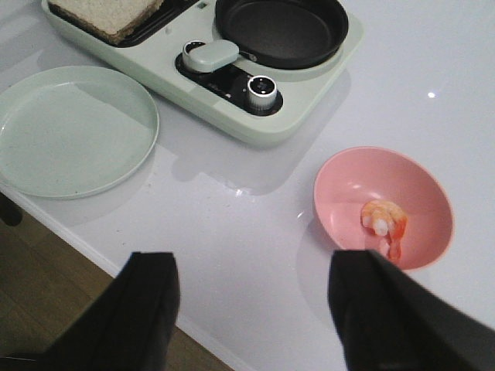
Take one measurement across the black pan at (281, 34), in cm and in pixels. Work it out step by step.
Actual size ≈ 15.0 cm
Edge pixels: (220, 34), (346, 34)
Size in pixels = 346 - 220 = 126 px
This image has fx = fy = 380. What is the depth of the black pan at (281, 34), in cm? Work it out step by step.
Distance = focal length × actual size / size in pixels = 380 × 15.0 / 126 = 45.2 cm
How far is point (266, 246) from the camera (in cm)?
39.1
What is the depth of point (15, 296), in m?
1.081
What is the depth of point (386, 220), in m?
0.380
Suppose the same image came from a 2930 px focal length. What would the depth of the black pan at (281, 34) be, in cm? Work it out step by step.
Distance = focal length × actual size / size in pixels = 2930 × 15.0 / 126 = 348.8 cm
